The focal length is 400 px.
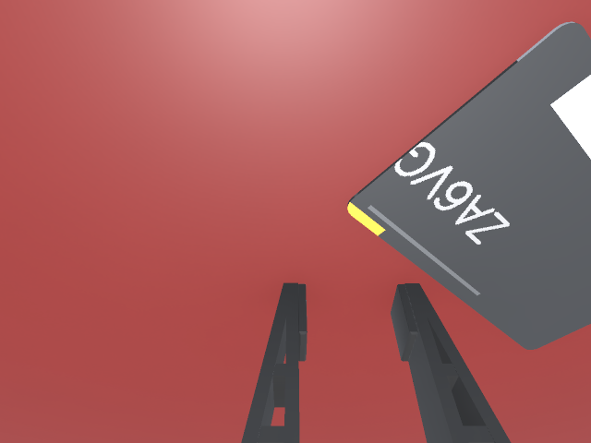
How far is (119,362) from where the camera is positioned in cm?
13.1

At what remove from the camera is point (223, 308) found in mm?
115

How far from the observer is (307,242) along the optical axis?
0.100m

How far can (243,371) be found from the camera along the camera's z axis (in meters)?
0.135

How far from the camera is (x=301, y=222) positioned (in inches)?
3.77

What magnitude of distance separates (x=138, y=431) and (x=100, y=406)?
2.2cm

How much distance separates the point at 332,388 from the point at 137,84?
0.116 meters

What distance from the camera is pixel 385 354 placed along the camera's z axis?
130 millimetres

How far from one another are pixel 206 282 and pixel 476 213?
7.0cm

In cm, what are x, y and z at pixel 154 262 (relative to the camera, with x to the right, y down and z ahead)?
(-3.6, 1.1, 10.3)

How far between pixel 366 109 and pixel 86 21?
51 millimetres

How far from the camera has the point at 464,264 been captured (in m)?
0.104

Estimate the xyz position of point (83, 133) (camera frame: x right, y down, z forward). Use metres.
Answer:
(-0.042, -0.018, 0.081)

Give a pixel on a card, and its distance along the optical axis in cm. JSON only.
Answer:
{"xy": [503, 195], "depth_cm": 9.0}

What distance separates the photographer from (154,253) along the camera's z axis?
3.99 inches
